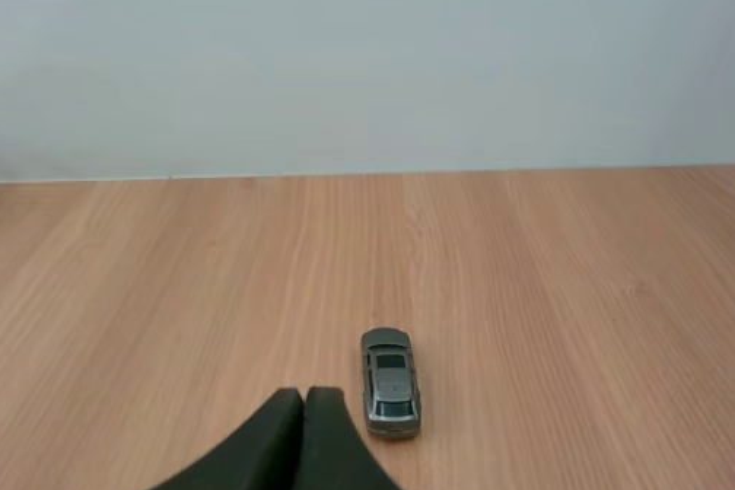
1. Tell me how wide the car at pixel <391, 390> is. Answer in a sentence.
From the image, the width of the car at pixel <391, 390> is estimated at 2.5 centimeters.
